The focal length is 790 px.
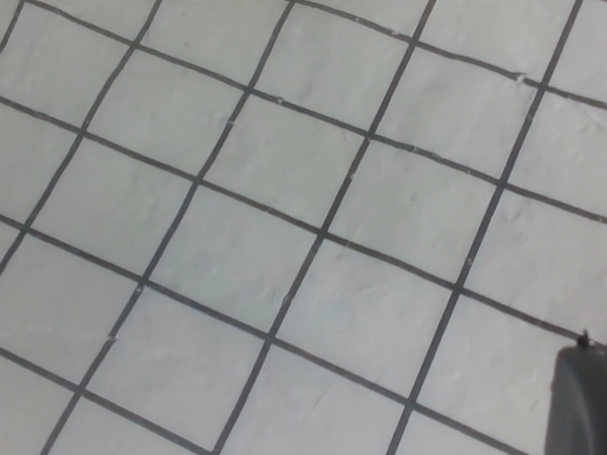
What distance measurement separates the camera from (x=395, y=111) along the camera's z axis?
281mm

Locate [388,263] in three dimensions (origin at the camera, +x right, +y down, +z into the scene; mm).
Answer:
(28, 12, 261)

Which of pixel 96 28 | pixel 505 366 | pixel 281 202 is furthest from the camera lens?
pixel 96 28

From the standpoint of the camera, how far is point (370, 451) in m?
0.240

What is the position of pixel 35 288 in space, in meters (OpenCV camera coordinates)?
(-0.091, 0.021, 0.271)

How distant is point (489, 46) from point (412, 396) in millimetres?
129

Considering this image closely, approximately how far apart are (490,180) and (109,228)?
0.132 metres

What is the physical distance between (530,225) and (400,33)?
0.087m

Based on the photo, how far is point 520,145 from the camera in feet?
0.888

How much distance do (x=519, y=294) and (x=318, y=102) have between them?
0.319 ft

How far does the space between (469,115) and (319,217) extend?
6.4 cm

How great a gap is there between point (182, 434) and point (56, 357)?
5.0 centimetres

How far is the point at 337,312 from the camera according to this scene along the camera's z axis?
0.256 m

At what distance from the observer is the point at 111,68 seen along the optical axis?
0.300 metres

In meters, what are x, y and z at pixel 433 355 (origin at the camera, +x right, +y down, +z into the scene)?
(0.040, 0.040, 0.248)

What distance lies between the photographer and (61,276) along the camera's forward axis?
0.271m

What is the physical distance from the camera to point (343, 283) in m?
0.260

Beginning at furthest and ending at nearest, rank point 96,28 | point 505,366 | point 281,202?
point 96,28
point 281,202
point 505,366

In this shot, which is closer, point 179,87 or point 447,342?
point 447,342

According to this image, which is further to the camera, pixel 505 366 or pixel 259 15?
pixel 259 15

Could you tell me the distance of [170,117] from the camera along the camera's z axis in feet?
0.951

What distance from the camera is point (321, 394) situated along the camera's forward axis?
0.247m

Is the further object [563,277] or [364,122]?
[364,122]
